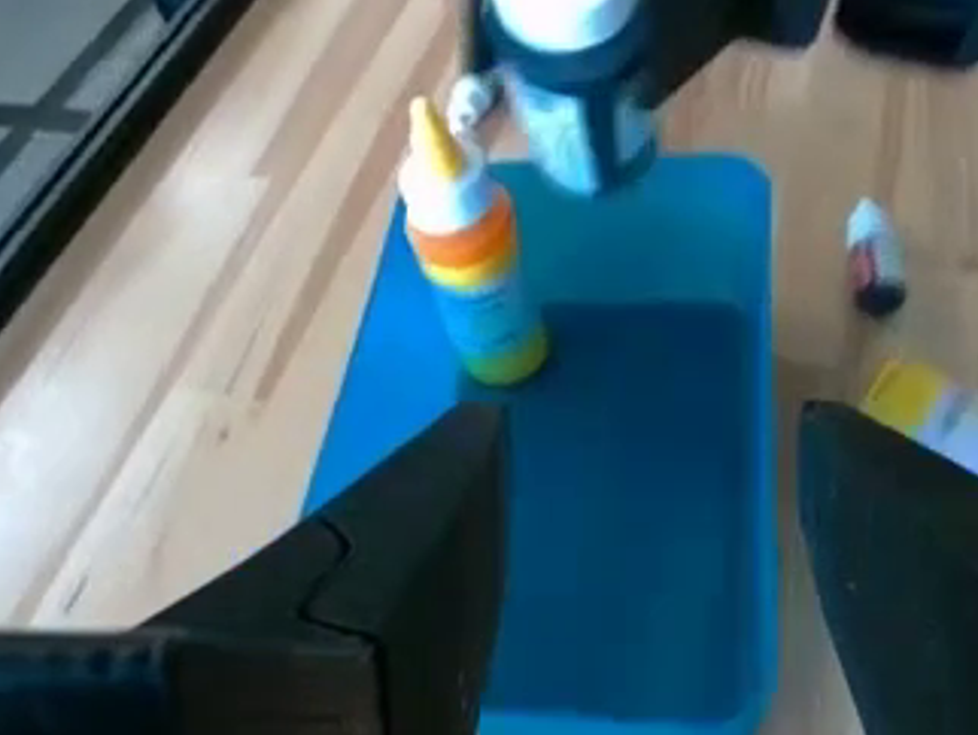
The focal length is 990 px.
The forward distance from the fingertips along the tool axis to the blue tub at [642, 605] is 15.0 cm.
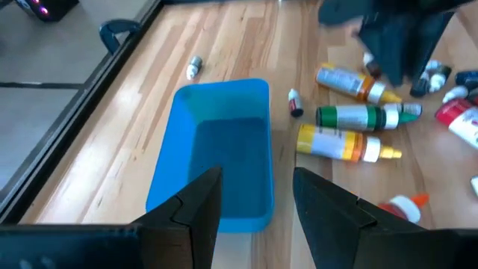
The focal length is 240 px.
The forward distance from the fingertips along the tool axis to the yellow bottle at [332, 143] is 16.8 cm.
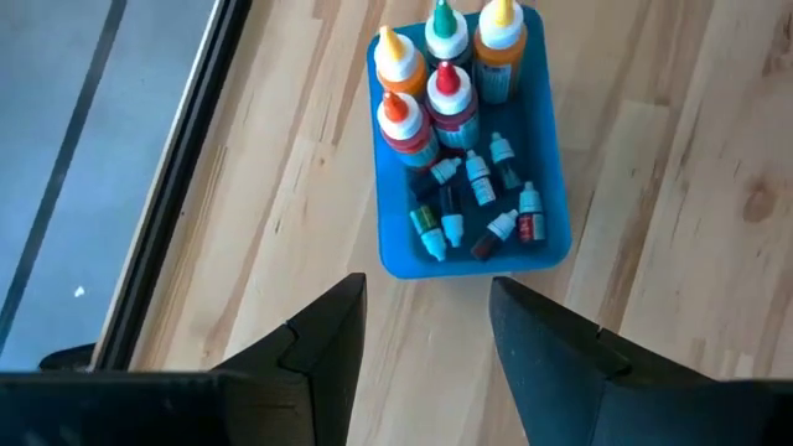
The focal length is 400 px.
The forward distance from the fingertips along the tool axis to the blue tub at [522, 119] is 24.3 cm.
